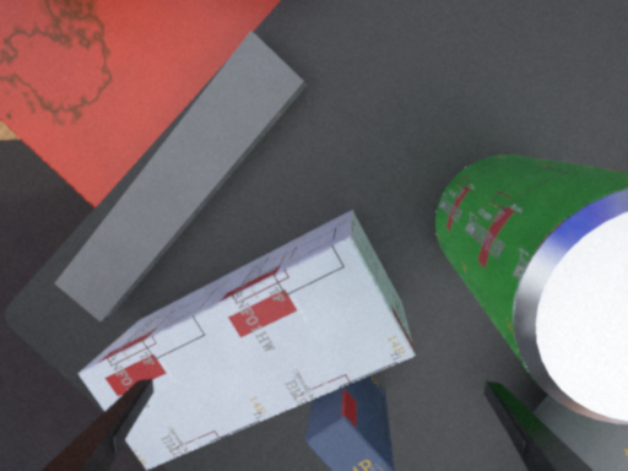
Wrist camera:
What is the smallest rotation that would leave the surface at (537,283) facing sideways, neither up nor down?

46°.

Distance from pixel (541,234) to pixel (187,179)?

166 millimetres.

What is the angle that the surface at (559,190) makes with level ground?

90°.

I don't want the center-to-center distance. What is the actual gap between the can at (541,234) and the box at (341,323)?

32 millimetres.

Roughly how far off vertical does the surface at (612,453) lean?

61°.

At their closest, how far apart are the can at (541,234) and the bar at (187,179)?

88 millimetres.

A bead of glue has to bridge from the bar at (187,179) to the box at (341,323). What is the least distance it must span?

15 millimetres.

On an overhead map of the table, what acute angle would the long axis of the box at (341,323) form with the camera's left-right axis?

29°.

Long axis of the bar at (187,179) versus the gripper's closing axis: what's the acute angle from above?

48°.

